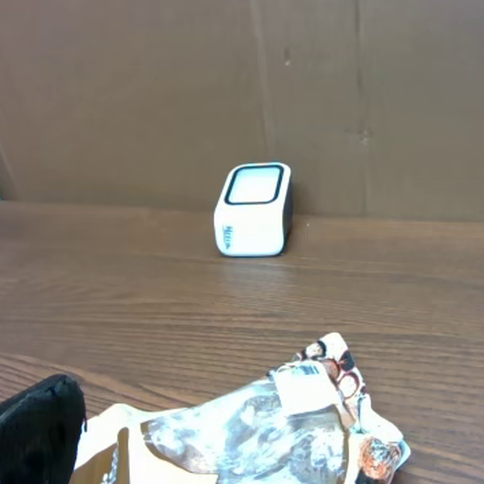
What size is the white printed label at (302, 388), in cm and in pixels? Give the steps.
Actual span ≈ 3.7 cm
Edge pixels: (280, 396), (330, 379)
Apparent span = √((330 - 280)² + (396 - 379)²) = 53 px
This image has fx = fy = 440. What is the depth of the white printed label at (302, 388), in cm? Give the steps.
Depth = focal length × actual span / apparent span = 440 × 3.7 / 53 = 30.7 cm
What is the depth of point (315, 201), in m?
0.675
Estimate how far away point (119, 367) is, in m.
0.397
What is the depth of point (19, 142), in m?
0.894
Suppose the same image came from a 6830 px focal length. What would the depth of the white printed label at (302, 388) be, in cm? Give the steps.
Depth = focal length × actual span / apparent span = 6830 × 3.7 / 53 = 476.8 cm
